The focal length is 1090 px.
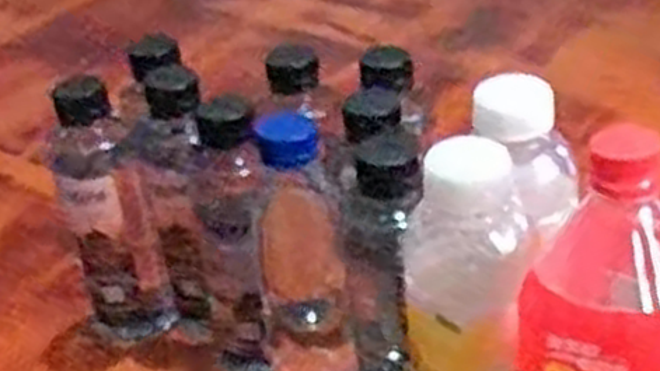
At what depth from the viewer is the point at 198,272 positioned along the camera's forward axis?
2.230 ft

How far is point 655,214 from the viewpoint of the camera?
1.506ft

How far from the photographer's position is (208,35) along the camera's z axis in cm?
118.5

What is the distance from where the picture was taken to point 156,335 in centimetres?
71.8

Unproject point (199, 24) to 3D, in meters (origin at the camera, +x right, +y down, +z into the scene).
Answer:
(-0.143, -0.177, 1.199)

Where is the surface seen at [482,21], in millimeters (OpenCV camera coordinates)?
(152, -163, 1076)

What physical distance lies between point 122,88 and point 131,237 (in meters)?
0.09

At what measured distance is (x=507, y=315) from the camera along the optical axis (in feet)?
1.61

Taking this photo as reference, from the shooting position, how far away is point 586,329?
0.45 meters

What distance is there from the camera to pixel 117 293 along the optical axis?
70.1 centimetres

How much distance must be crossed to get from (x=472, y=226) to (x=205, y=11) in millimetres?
780

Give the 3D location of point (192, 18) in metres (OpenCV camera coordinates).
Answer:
(-0.152, -0.185, 1.212)

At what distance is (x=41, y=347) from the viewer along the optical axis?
2.382ft

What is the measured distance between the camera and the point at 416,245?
517 millimetres
